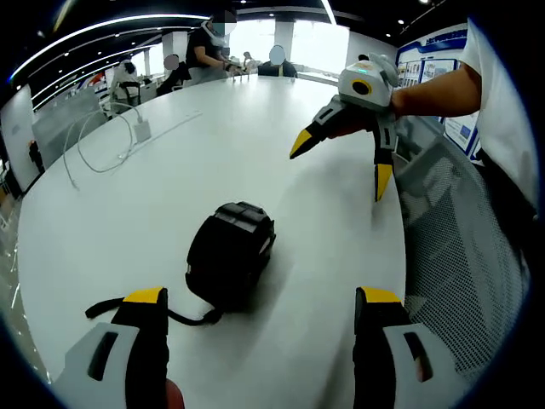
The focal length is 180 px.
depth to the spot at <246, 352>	5 inches
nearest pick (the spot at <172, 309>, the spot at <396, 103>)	the spot at <172, 309>
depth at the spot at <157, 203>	10 inches
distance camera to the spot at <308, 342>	5 inches
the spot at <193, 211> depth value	10 inches
